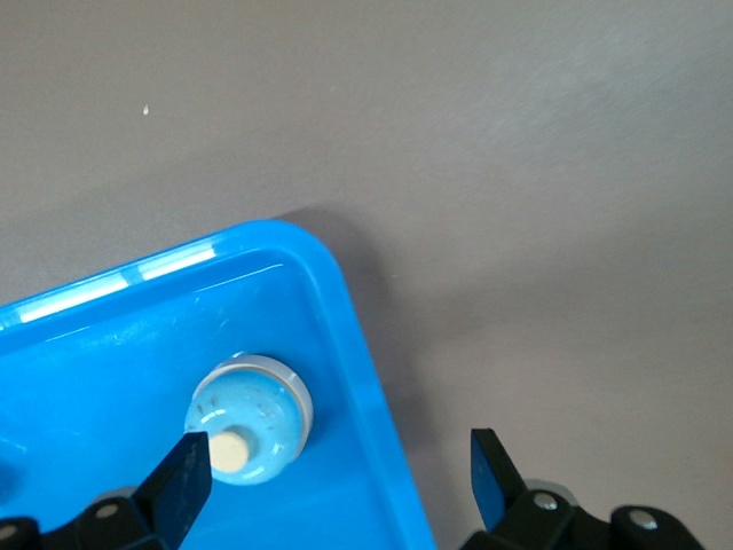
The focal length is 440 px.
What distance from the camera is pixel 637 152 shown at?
0.213 meters

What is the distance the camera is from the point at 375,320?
0.237 meters

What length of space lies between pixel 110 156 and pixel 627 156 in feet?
0.861

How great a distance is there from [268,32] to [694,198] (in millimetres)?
224

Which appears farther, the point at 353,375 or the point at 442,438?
the point at 442,438

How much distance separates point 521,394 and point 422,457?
66mm

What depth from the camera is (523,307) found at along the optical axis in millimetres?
230

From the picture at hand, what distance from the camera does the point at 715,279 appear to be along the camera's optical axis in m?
0.220

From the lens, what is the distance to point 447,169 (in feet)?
0.726

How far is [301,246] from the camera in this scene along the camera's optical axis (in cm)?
20.0

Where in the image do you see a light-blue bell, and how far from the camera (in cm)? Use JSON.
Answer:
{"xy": [250, 418], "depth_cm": 21.0}

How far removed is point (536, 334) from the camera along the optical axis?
232 millimetres

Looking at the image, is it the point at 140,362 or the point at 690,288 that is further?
the point at 140,362

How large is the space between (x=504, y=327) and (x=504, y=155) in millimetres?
88

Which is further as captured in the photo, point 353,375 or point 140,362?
point 140,362

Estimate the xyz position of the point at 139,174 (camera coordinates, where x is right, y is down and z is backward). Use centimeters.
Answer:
(-12.1, -5.4, -23.2)

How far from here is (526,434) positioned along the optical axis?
0.242m

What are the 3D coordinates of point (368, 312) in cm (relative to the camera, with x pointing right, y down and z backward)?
(-0.1, 1.9, -23.6)
